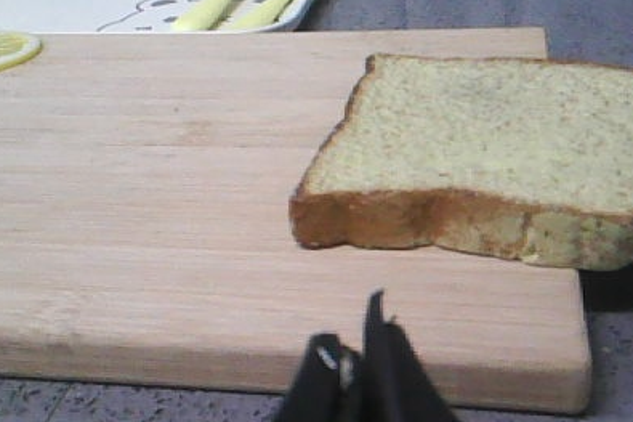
whats the distance to the plain bread seen at (540, 151) from the gripper fingers
[millimetres] Digits only. 152
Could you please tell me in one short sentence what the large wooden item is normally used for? It is normally used as a surface for cutting and preparing food.
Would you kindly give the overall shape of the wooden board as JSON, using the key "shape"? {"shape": "rectangular"}
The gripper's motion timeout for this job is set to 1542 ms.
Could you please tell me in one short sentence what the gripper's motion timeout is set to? The gripper's motion timeout is set to 1542 ms.
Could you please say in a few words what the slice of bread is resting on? On the wooden cutting board.
